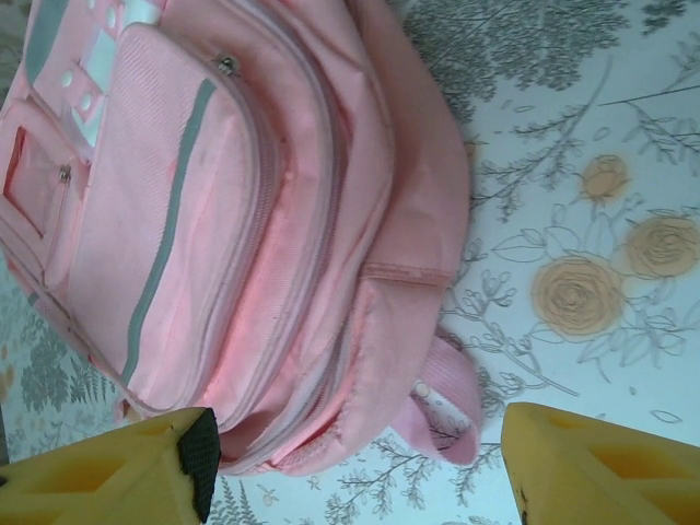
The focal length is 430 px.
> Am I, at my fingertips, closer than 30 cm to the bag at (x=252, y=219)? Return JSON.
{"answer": true}
